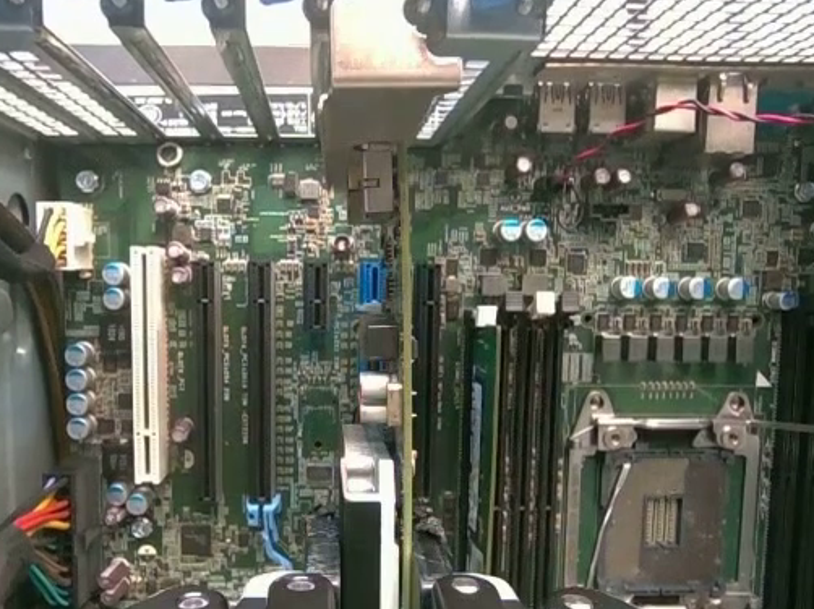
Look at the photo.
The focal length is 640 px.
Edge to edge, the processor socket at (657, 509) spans 3 in.
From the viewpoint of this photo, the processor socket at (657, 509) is 10 in away.
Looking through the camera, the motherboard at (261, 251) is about 9 in away.
